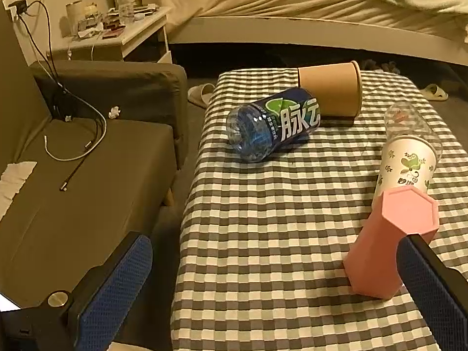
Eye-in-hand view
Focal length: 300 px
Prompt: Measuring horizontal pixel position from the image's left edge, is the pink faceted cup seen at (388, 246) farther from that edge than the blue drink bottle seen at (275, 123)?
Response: yes

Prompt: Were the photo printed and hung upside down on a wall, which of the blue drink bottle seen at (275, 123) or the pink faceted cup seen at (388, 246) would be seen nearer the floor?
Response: the blue drink bottle

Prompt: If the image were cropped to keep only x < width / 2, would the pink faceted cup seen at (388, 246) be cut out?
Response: yes

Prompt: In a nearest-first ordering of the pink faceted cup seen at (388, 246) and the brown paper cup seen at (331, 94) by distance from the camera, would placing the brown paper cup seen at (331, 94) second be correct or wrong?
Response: correct

